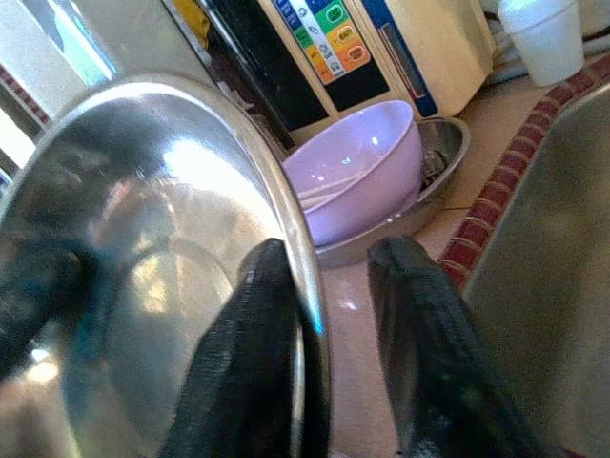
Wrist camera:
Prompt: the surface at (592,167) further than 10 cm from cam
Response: Yes.

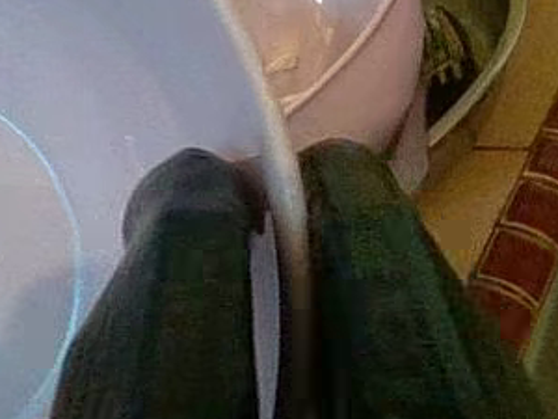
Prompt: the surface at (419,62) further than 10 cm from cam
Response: Yes.

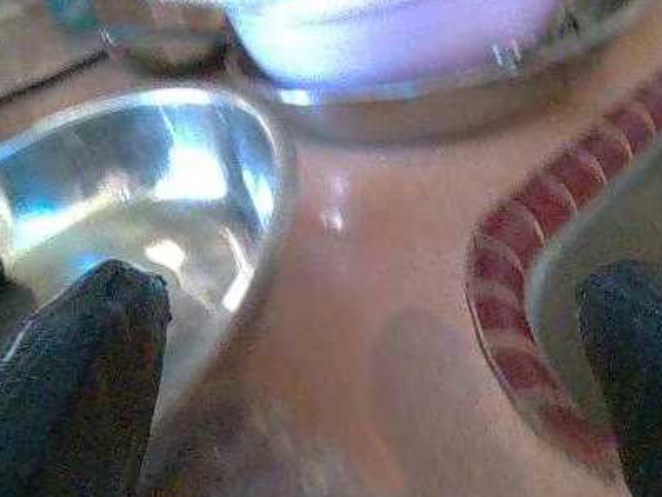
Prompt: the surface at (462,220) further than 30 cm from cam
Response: No.

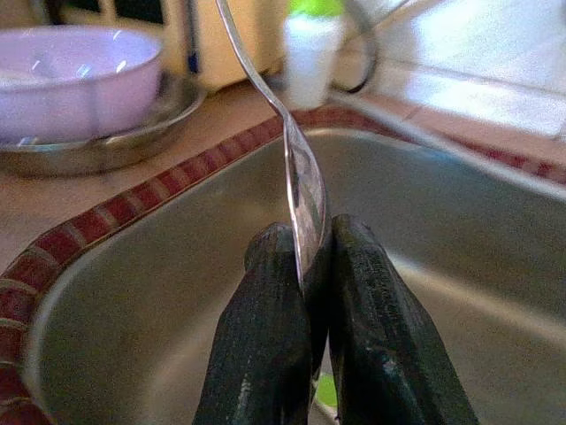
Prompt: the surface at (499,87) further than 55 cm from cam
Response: No.

